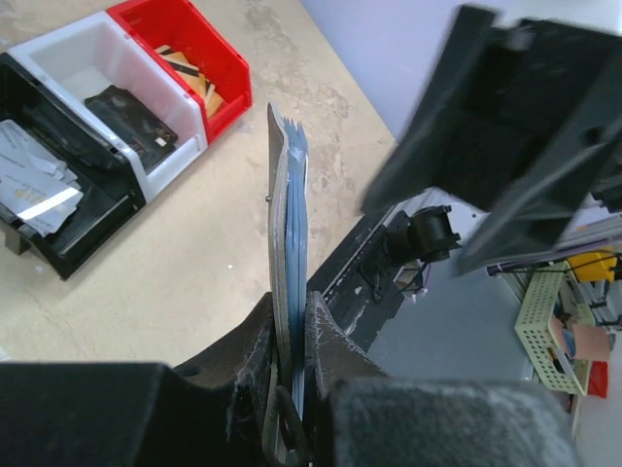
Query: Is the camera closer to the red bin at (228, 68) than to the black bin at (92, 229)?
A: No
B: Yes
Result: A
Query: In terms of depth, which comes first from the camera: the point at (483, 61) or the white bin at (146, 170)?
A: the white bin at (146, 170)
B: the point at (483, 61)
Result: B
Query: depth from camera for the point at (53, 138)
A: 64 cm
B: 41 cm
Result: B
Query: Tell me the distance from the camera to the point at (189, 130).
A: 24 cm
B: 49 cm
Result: B
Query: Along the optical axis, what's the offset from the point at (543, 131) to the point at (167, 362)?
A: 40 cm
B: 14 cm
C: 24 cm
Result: C
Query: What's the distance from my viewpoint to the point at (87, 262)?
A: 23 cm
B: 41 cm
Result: B
